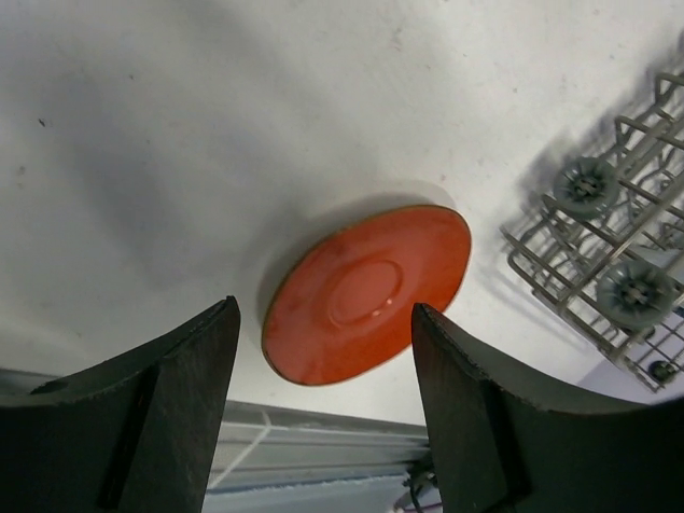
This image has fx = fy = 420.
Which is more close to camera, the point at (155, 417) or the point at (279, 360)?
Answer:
the point at (155, 417)
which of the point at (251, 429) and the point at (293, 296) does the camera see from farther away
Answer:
the point at (251, 429)
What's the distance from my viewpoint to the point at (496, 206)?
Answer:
24.5 cm
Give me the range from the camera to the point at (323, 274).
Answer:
18.6 cm
